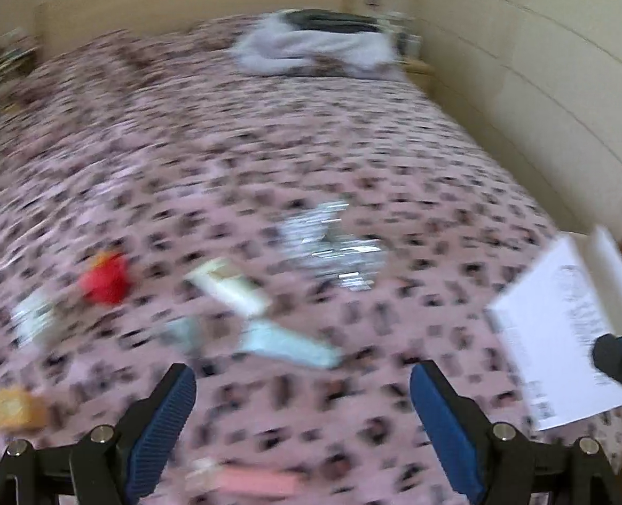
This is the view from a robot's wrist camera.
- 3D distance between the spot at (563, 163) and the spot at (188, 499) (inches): 54
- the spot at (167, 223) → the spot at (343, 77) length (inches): 30
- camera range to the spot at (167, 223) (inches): 18
